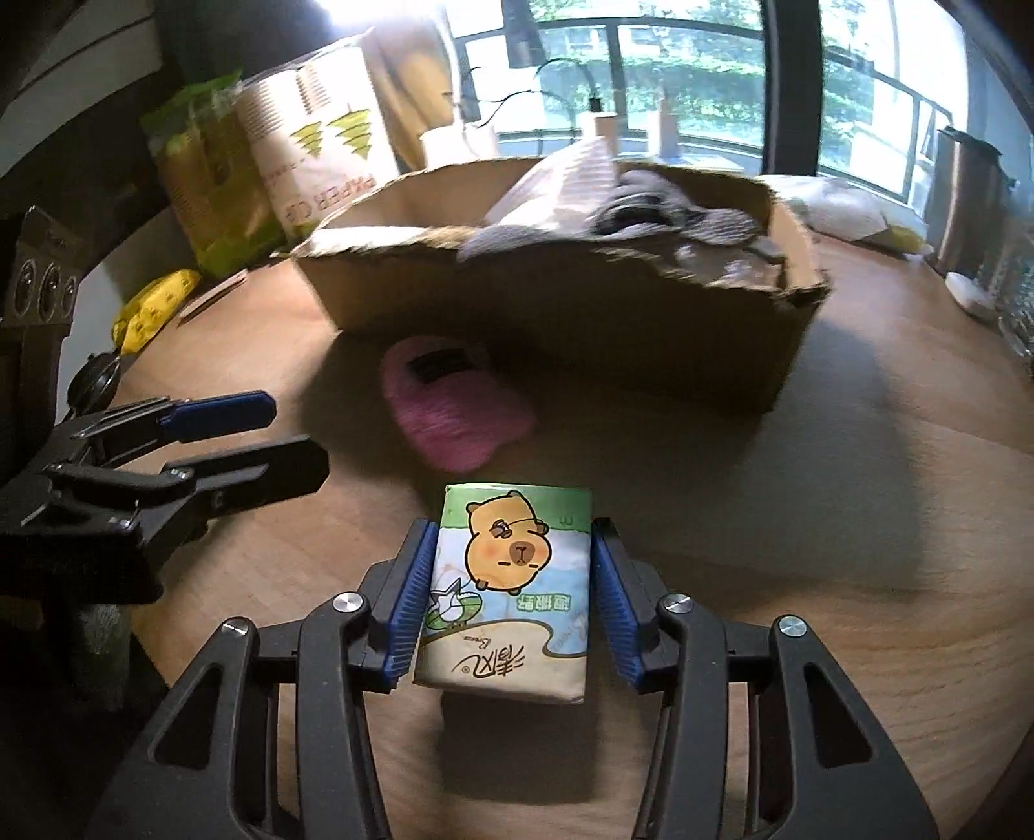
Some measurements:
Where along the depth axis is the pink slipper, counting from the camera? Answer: It's 140 mm away.
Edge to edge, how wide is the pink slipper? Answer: My estimate is 44 mm.
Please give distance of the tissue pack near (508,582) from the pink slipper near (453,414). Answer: Roughly 64 mm in a straight line.
